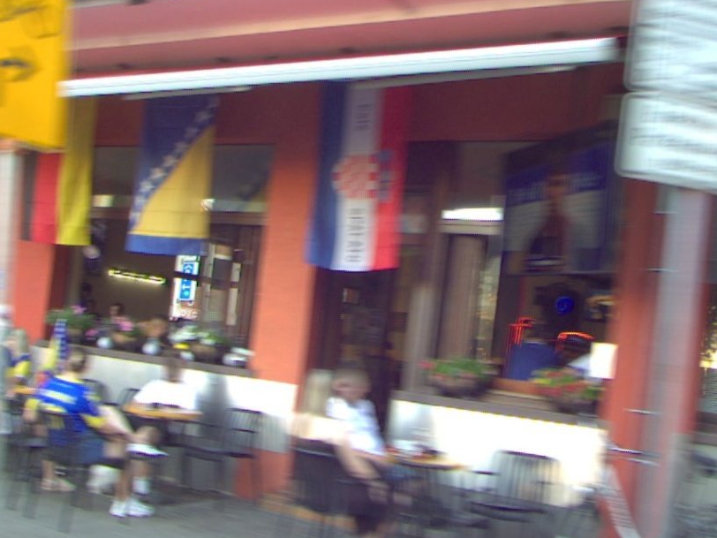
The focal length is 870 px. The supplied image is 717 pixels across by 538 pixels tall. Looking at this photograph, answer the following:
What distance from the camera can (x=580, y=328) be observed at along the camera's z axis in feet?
46.2

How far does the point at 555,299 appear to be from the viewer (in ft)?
47.7

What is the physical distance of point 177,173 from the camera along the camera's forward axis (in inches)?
323

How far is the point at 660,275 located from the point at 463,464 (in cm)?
206

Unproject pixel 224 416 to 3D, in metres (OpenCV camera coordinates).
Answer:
(-1.26, 1.34, 8.13)

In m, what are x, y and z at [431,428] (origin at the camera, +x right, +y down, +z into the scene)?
(0.61, 1.29, 7.19)

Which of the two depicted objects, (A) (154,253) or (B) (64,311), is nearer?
(A) (154,253)

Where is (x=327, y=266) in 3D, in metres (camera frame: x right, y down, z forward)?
(-0.27, -0.01, 7.40)

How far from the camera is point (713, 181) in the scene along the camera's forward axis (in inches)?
138

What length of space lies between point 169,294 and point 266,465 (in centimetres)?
888

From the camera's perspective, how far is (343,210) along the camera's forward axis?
24.5 ft

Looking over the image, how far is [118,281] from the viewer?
1555 centimetres

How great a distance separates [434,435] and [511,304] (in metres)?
8.63

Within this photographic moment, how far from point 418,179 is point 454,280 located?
36.7 inches

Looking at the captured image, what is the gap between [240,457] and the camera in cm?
787

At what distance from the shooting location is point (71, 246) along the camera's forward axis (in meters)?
8.97

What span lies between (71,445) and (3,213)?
15.1 feet

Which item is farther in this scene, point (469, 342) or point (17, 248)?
point (17, 248)

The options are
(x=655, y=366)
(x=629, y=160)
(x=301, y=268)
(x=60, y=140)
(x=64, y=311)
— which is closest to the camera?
(x=629, y=160)

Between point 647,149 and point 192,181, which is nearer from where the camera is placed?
point 647,149

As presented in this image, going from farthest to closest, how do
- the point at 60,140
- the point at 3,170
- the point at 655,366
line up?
1. the point at 3,170
2. the point at 655,366
3. the point at 60,140

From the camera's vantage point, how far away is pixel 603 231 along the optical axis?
5749mm

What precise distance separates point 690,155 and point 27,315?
785cm
